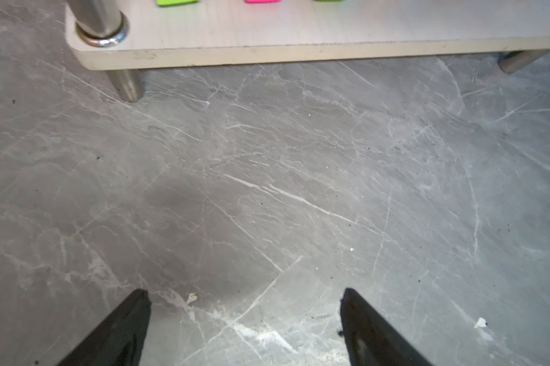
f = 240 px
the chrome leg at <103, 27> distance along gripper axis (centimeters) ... 9.8
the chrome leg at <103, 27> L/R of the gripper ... left
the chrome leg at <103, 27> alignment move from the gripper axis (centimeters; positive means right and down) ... -8.5, -9.5
